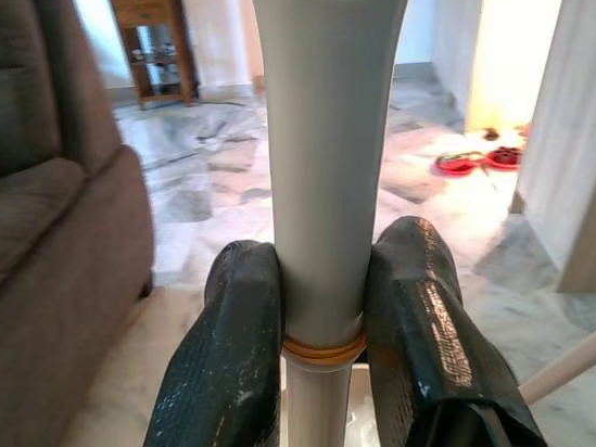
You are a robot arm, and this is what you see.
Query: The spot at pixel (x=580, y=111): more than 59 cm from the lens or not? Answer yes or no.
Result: yes
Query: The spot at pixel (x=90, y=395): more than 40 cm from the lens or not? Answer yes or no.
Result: yes
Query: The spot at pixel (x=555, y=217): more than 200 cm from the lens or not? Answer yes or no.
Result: no
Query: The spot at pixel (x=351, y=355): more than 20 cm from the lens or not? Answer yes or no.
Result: no
